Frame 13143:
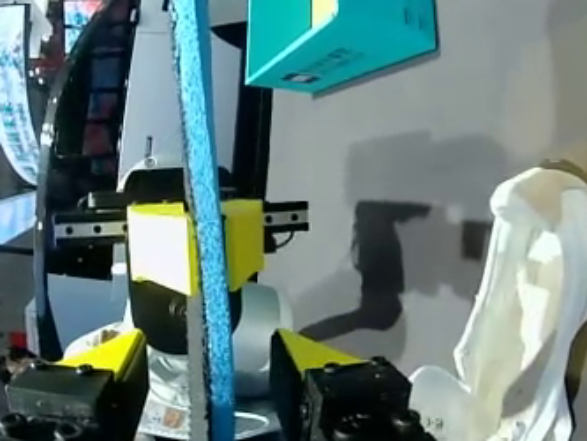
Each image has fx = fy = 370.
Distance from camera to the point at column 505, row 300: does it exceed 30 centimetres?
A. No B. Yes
A
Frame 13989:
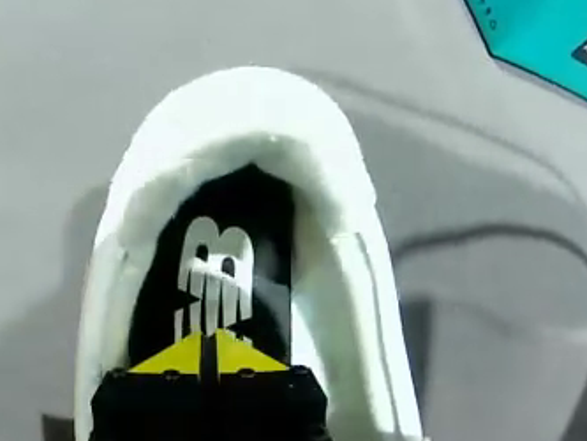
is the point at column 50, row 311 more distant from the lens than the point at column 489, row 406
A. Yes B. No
B
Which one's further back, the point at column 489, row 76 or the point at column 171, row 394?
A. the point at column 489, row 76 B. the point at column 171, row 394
A
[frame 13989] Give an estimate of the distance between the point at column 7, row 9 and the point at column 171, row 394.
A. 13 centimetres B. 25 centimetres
B
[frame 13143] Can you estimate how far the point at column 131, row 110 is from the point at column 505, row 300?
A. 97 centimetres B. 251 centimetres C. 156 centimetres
B
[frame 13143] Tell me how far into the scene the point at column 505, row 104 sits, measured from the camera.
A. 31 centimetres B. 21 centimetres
A
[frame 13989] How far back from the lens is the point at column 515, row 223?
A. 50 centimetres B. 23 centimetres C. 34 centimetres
B
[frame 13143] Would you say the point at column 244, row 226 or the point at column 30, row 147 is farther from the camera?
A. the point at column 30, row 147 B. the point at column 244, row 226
A
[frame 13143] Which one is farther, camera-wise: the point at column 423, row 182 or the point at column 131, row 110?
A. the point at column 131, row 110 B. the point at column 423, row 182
A
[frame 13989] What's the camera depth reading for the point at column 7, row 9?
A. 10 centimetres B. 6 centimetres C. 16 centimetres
C
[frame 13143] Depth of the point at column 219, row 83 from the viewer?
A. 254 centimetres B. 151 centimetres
A
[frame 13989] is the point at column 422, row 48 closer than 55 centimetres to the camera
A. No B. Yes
B
